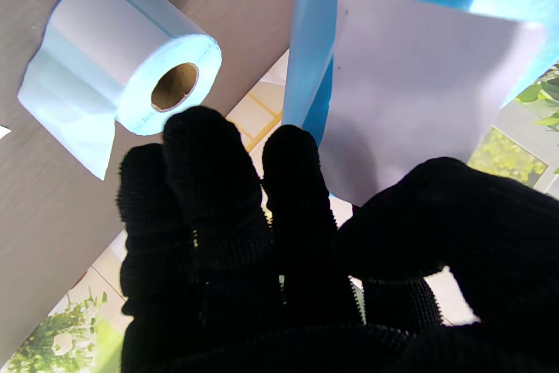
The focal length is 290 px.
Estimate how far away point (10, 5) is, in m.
0.149
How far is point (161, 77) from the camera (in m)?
0.199
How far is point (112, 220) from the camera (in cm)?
41.3
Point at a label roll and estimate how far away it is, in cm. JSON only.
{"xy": [121, 78], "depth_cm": 16.3}
